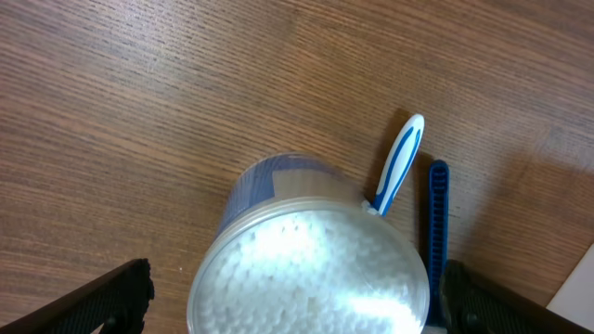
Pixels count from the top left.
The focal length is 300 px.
distance camera point (x=528, y=81)
Give it in centimetres.
=> Estimated at 17.3 cm.
How far does the camera sit from point (x=247, y=41)? Give it in centimetres.
=> Roughly 15.2 cm from the viewpoint.
Work out how far point (x=247, y=41) is from point (x=434, y=36). Give it in centimetres.
=> Estimated: 10.0 cm.
what is distance of point (x=434, y=36) to the camera
Give it in centimetres.
=> I'd estimate 16.1 cm.
At what distance from the camera does point (x=209, y=71) appear? Give it in centimetres.
=> Estimated at 15.4 cm.
What's the depth to point (x=358, y=30)? Give it in centimetres.
=> 15.6 cm from the camera.
Tell me how far into the scene point (x=132, y=228) sits, measured from the camera. Give it in centimetres.
=> Estimated at 17.2 cm.
From where this photo was taken, how far away is point (x=337, y=17)? Give it in centimetres.
=> Looks like 15.3 cm.
